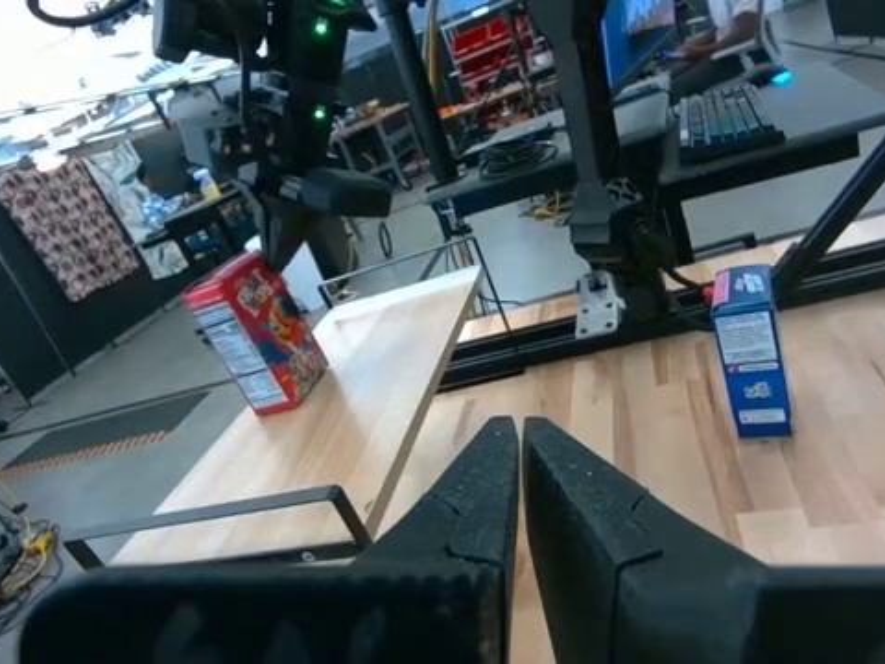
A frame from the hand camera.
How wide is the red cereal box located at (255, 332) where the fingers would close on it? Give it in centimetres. Maybe 7.9 cm.
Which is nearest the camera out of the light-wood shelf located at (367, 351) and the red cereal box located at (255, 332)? The nearer one is the red cereal box.
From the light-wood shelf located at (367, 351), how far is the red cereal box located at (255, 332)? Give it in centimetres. Best guess: 11.1 cm.
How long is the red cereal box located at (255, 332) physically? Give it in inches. It's 5.0 in long.
